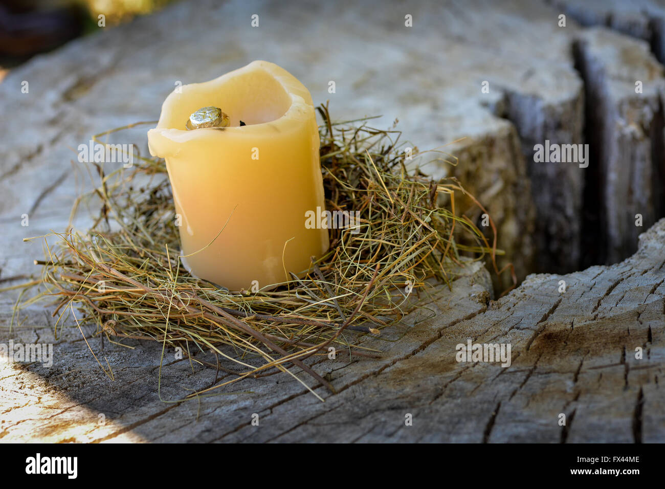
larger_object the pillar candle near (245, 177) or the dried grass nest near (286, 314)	the dried grass nest
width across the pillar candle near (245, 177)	6.5 cm
